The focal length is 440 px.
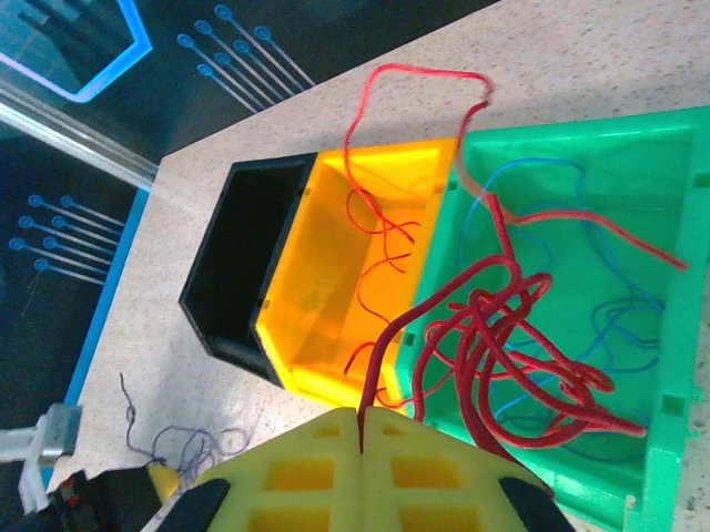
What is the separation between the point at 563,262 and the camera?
0.870 feet

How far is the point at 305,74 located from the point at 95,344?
53.4 centimetres

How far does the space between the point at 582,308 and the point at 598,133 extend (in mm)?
100

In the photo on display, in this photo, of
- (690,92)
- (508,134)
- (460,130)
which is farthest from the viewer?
(460,130)

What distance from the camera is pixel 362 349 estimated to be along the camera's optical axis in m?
0.325

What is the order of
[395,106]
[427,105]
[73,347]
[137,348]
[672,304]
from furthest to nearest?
[73,347] → [137,348] → [395,106] → [427,105] → [672,304]

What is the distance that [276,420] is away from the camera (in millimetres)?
371

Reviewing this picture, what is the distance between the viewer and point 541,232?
27.9cm

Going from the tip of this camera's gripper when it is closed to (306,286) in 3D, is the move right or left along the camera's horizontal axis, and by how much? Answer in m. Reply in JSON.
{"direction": "left", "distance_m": 0.038}

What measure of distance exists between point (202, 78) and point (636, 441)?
57.6 cm

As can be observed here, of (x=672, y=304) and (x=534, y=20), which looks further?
(x=534, y=20)

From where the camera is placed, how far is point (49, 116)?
0.666m

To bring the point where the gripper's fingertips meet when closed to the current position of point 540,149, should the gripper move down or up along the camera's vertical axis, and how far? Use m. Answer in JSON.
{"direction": "up", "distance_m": 0.098}

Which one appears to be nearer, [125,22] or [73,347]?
[125,22]

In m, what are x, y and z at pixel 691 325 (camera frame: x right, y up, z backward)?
(0.122, -0.020, -0.156)

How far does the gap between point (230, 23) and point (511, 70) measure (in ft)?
0.991

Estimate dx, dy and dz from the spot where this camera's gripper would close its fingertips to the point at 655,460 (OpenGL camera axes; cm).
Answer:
(10.3, -3.2, -5.7)

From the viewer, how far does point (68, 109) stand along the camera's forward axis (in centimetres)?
66.3

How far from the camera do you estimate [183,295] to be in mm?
385

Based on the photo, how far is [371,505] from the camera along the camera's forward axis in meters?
0.058

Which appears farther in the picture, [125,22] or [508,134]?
[125,22]

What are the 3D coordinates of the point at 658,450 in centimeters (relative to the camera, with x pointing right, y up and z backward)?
(10.4, -6.2, -14.8)

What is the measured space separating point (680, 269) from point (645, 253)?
8.4 cm

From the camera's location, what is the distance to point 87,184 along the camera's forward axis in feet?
2.398

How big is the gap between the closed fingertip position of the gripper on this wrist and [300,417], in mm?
282

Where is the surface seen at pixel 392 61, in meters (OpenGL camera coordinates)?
(0.037, 0.217, -0.448)

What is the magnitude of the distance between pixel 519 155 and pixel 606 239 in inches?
2.97
